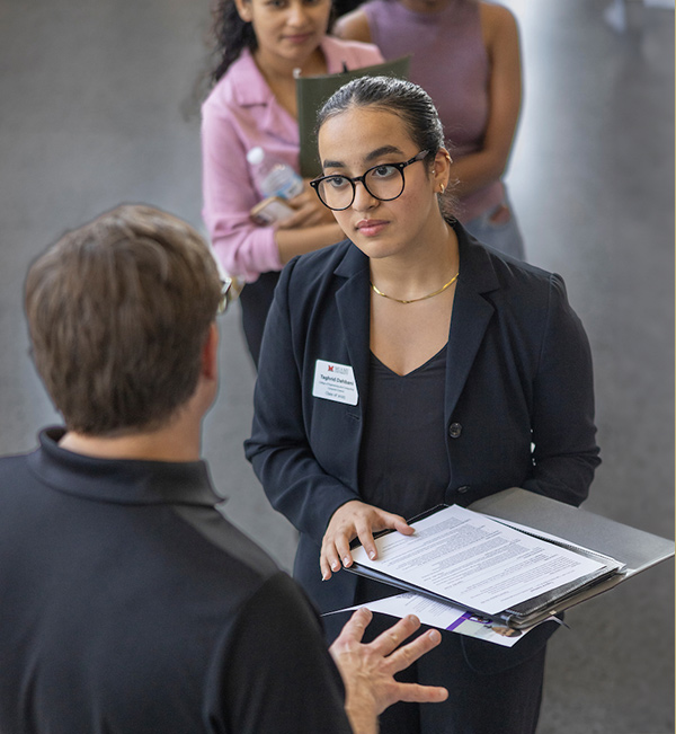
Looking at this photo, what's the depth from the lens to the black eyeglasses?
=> I'd estimate 1.76 meters.
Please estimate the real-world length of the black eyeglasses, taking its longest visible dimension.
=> It measures roughly 0.15 meters.
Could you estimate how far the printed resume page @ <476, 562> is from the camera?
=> Depth: 1.67 meters.
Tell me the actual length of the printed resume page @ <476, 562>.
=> 0.30 meters end to end.
